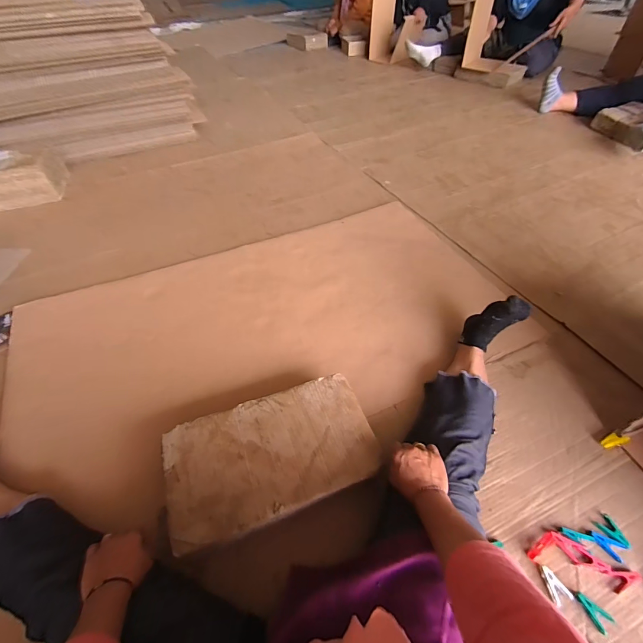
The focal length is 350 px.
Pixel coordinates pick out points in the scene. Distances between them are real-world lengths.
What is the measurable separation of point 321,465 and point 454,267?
719 millimetres

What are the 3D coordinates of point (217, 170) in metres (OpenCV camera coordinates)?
(-0.443, -0.642, 1.474)

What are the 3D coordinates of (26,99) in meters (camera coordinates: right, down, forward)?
(-1.178, -0.886, 1.383)

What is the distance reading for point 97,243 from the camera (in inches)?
43.55

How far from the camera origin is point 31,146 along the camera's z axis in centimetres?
134.4

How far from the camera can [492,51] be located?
2014 mm

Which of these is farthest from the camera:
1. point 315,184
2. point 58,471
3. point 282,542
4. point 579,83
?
point 579,83

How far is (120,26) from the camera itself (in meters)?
1.26

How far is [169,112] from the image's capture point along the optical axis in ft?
5.08

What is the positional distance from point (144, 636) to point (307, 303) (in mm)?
717

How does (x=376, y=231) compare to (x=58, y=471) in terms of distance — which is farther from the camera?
(x=376, y=231)

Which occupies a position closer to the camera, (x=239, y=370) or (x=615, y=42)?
(x=239, y=370)

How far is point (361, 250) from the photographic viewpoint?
1.08 metres

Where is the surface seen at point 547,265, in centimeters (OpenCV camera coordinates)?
(67.7, -16.9, 103.8)

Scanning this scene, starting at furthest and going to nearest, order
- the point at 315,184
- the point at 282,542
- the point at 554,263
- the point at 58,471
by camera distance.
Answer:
the point at 315,184 → the point at 554,263 → the point at 58,471 → the point at 282,542

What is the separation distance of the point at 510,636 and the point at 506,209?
4.067ft

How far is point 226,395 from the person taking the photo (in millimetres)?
829

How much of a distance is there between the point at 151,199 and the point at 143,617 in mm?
1284

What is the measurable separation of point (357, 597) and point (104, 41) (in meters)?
1.88

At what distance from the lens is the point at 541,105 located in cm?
162.9

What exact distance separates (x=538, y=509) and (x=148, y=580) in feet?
2.15

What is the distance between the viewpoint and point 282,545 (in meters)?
0.60
